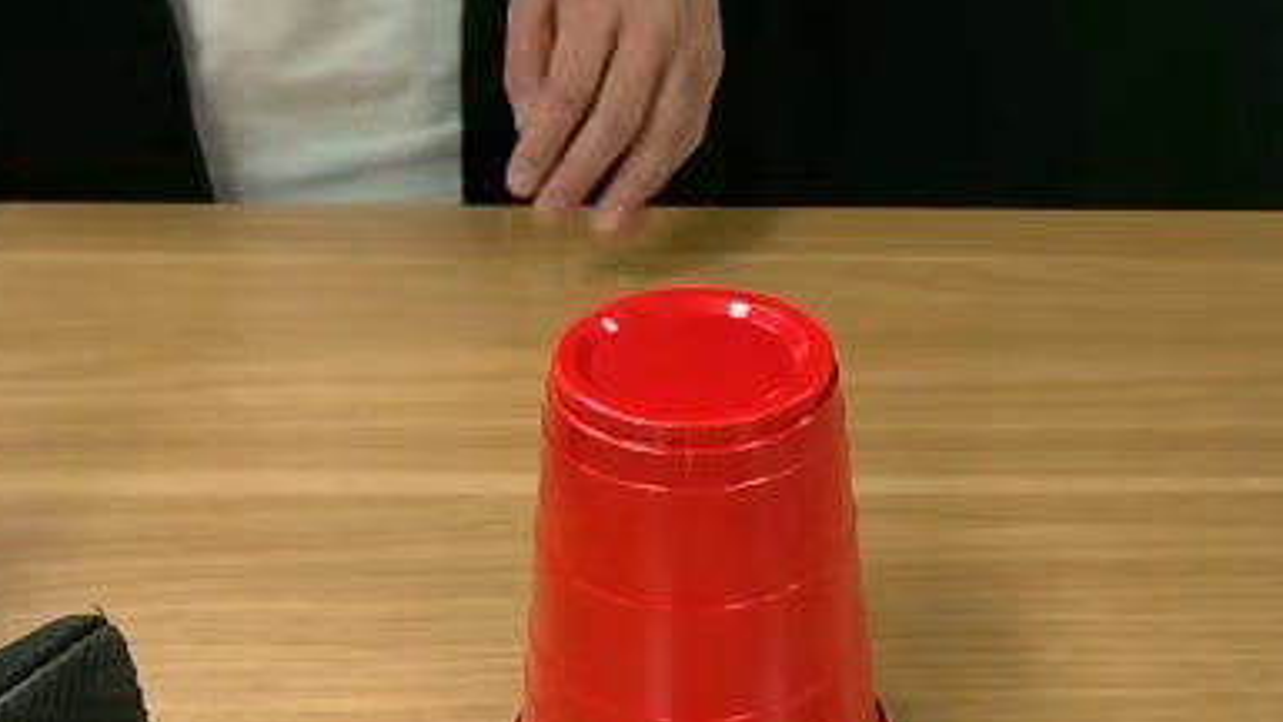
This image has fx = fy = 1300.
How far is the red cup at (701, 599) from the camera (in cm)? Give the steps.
Physical span: about 7.4 cm
Opposite edges: (536, 599), (863, 599)
Span in pixels = 863 - 536 = 327 px
Depth = focal length * physical span / span in pixels = 1300 * 7.4 / 327 = 29.4 cm
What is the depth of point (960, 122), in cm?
78.9
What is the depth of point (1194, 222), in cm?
63.2
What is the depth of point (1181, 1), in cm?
76.3
